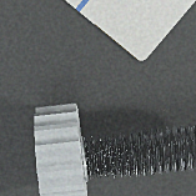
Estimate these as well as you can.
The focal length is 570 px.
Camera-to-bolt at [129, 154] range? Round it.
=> 9 inches.
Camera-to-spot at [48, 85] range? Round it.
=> 10 inches.
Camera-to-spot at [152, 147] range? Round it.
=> 9 inches.
